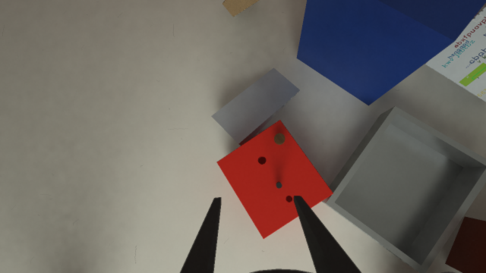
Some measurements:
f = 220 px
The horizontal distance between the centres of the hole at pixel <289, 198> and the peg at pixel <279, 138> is 2.3 inches.
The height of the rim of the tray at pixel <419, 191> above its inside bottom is 1.1 inches.
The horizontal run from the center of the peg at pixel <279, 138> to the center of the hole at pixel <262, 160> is 1.1 inches.
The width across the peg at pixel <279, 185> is 0.2 inches.
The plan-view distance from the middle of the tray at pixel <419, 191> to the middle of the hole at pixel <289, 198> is 4.7 inches.
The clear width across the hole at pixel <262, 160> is 0.3 inches.
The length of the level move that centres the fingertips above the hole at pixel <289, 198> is 1.0 inches.
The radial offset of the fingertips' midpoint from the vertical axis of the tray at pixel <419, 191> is 5.7 inches.
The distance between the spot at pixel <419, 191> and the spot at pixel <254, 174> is 7.3 inches.
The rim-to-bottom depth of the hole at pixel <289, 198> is 0.2 inches.
